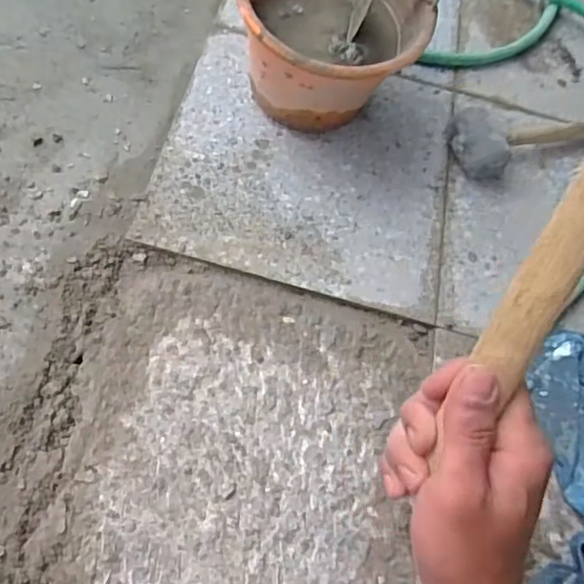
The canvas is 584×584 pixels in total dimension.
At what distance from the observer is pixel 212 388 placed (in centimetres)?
65.2

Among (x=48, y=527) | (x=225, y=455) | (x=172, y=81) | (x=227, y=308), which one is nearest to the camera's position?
(x=48, y=527)

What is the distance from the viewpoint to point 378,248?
0.771 metres

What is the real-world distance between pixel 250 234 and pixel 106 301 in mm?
194

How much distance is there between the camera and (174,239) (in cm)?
71.0

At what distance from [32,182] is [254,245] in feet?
0.941

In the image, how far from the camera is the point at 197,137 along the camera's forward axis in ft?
2.577

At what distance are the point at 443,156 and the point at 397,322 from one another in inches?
10.52

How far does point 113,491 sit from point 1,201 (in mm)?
370

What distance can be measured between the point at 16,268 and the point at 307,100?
40.3 cm

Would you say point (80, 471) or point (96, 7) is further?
point (96, 7)

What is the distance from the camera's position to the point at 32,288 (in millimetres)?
647

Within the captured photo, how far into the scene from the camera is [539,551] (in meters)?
0.650

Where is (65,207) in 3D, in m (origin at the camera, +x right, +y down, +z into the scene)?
(-0.276, -0.102, 0.700)

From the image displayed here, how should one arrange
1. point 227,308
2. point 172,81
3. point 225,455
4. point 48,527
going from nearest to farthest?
point 48,527 < point 225,455 < point 227,308 < point 172,81

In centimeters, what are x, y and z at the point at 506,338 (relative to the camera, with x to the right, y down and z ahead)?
(10.7, 2.3, 32.5)

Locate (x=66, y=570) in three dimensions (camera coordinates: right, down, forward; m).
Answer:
(-0.211, 0.259, 0.543)

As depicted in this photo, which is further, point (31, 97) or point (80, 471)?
point (31, 97)

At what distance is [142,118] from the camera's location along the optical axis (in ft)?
2.564

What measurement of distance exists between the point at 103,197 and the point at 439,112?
501 mm

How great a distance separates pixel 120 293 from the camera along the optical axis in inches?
26.59

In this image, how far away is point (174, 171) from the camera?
2.475 feet
